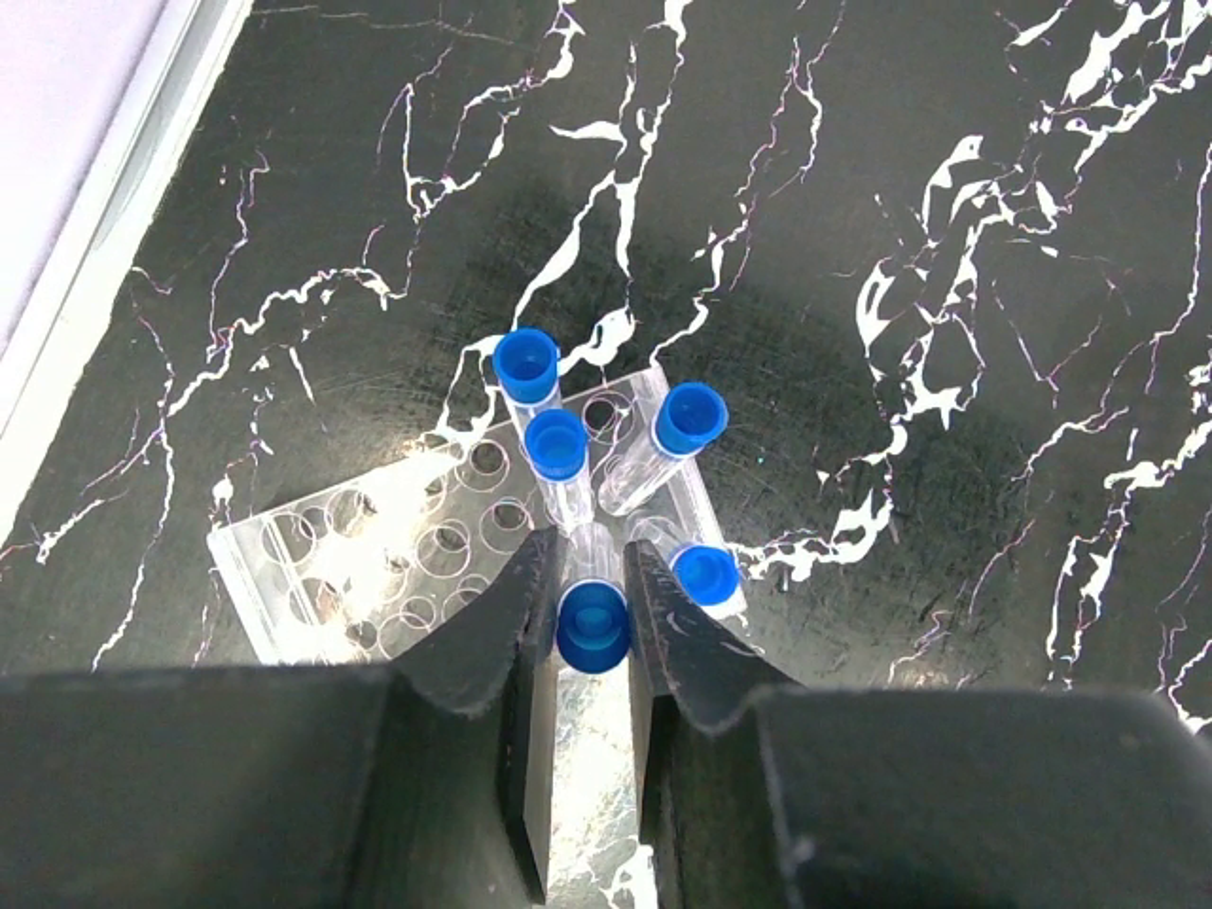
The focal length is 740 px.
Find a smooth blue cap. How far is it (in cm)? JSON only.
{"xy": [527, 355], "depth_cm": 15.4}
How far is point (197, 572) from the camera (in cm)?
23.2
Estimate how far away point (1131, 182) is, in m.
0.249
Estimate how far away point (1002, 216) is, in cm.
24.6
